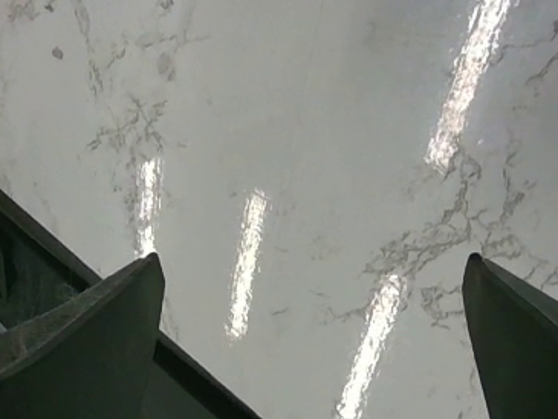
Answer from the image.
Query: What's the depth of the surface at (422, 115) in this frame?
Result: about 20.4cm
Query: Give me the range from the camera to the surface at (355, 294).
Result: about 25.6cm
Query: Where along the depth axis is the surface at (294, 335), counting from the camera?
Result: about 29.2cm
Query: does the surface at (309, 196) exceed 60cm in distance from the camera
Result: no
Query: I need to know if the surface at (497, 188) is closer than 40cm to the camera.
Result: yes
